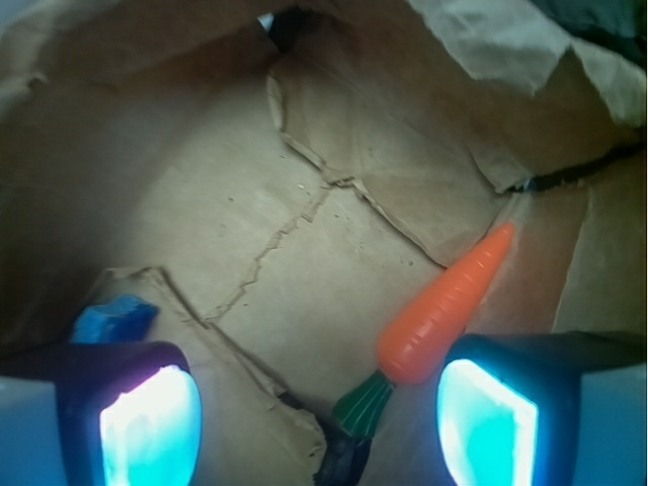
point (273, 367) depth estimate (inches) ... 6.6
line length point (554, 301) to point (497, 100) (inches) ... 3.5
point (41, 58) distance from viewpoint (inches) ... 4.1
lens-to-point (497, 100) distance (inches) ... 5.7
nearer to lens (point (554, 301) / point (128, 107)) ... point (554, 301)
